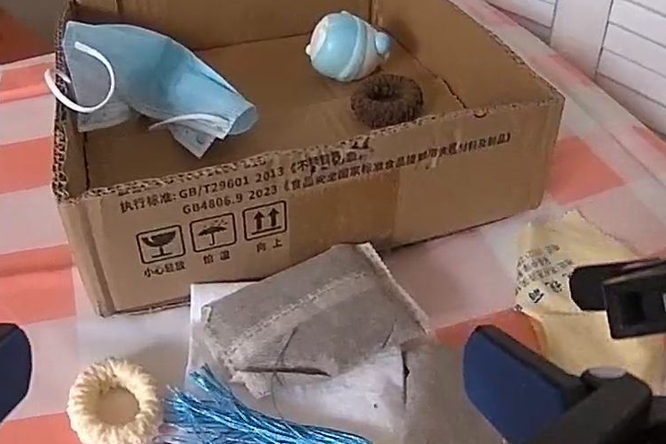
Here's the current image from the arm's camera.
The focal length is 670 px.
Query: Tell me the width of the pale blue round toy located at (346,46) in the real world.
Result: 5.0 cm
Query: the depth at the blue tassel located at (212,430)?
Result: 26.3 cm
